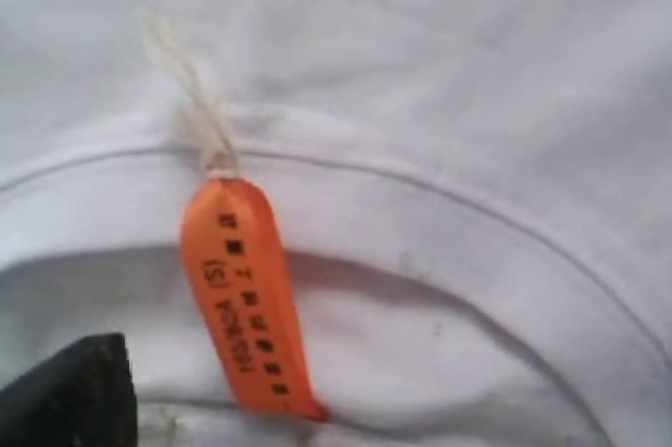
Prompt: Once the photo is flipped left to right, which side of the frame holds the T-shirt @ (552, 115), left or right?
Response: left

Prompt: Were the photo reflected across its vertical midline, where would the orange tag @ (232, 248) end up, left or right?
Response: right

